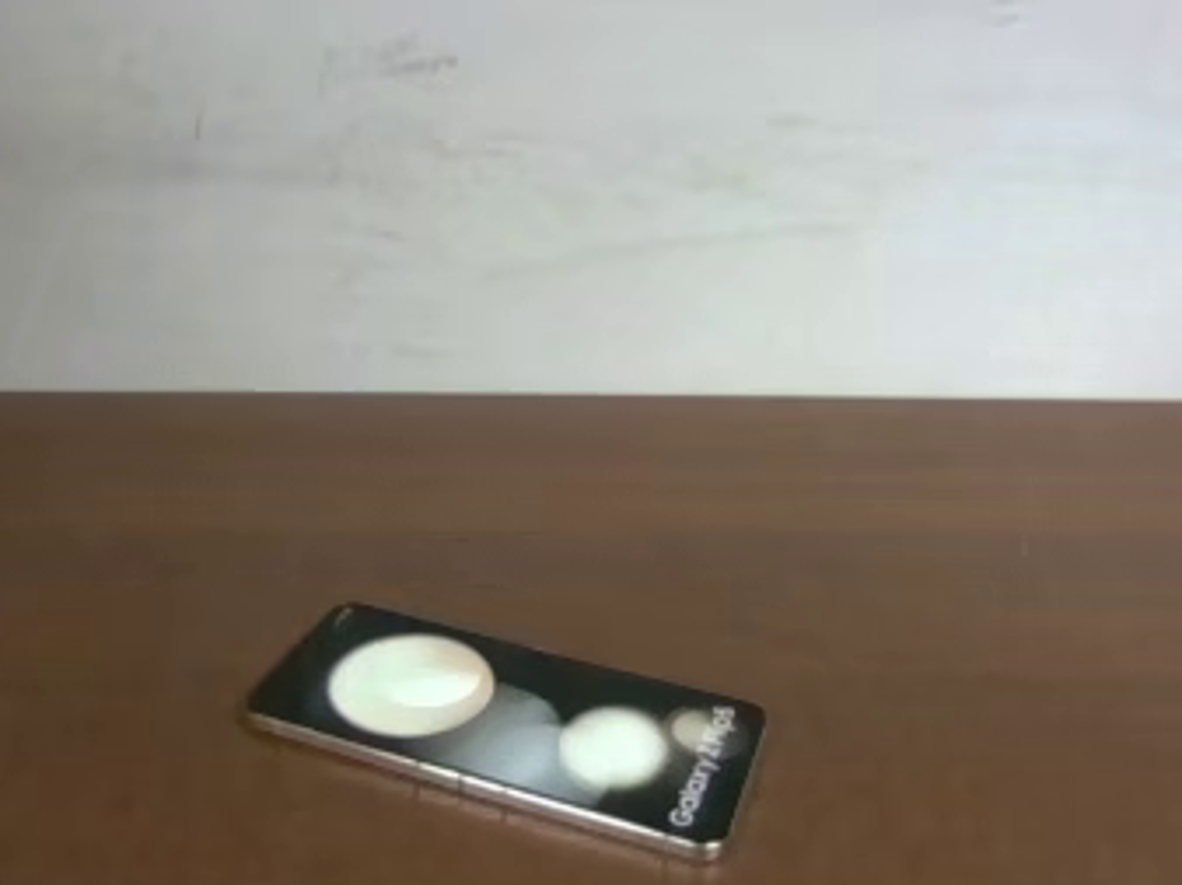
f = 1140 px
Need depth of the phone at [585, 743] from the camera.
15 inches.

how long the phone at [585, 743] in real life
7 inches.

